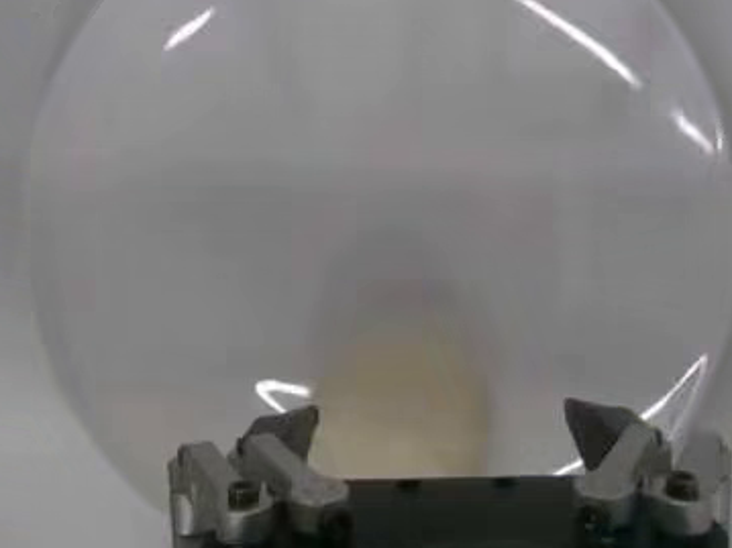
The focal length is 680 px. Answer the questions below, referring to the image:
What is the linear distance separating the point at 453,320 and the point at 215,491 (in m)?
0.18

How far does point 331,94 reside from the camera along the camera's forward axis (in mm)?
317

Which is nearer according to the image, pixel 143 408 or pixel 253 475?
pixel 253 475

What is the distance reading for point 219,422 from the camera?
12.72 inches

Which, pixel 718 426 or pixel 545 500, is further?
pixel 718 426

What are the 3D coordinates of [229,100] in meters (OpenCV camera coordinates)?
(-0.062, -0.080, 0.319)

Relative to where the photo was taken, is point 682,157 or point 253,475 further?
point 682,157

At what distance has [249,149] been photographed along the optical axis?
0.32 metres

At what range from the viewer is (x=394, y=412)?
1.046 ft

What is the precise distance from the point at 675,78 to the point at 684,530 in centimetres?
23.3

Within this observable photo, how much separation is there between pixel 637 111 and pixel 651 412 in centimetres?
14.3

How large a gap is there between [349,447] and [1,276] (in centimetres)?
18.2

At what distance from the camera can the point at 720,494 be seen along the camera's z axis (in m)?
0.15

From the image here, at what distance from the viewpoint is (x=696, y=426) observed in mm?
314

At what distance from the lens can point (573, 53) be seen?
0.31 metres

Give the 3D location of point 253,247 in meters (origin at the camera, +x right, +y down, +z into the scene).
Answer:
(-0.051, -0.012, 0.321)

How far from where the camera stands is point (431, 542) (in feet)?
0.45

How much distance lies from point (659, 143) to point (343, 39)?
0.513 feet

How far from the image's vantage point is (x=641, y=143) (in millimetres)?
308

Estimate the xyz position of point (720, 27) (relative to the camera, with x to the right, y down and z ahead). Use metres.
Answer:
(0.173, -0.120, 0.313)

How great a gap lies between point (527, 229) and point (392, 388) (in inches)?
3.86
